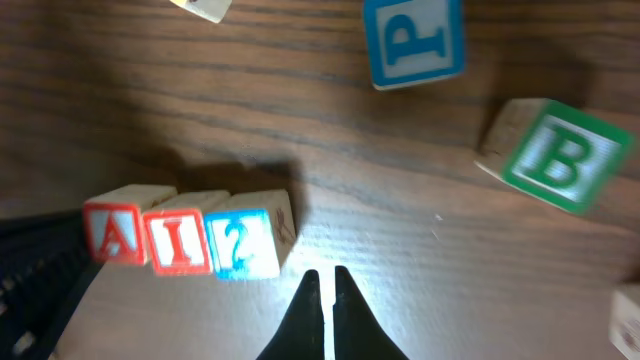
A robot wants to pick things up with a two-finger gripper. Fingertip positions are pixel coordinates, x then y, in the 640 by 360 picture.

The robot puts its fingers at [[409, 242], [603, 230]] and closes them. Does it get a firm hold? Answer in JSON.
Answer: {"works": false, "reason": "misses"}

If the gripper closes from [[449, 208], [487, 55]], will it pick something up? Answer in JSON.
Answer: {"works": false, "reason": "slips"}

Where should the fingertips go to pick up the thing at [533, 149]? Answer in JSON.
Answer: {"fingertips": [[447, 103], [621, 194]]}

